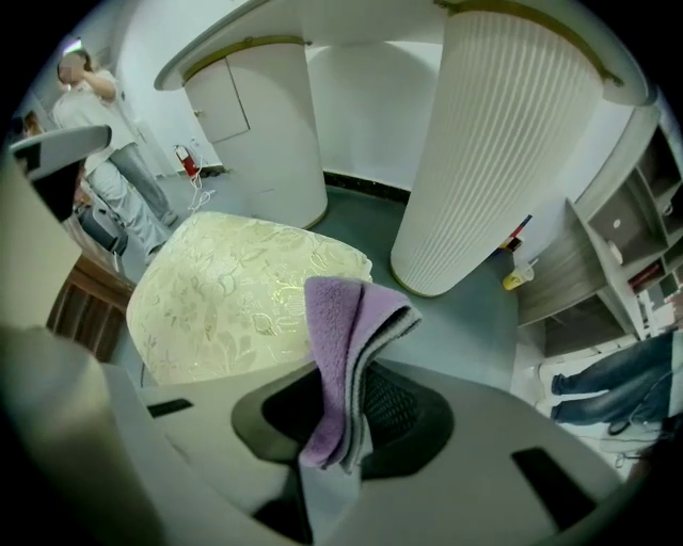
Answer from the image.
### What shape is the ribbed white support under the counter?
It is a rounded column, like a cylinder.

### So how far away from us is the purple cloth near (335, 325) in this picture in m?
0.088 m.

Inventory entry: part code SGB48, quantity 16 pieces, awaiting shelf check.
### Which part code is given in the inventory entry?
The part code in the entry is SGB48.

### The purple cloth near (335, 325) to the yellow seat near (231, 293), how far in m?
0.114 m.

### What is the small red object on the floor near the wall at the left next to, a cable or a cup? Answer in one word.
Cable

### Estimate depth: the yellow seat near (231, 293). Report lengths in m.
0.136 m.

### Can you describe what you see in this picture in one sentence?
A folded cloth is held in a gripper in front of a patterned seat and a curved white counter, with people standing off to the sides of the room.

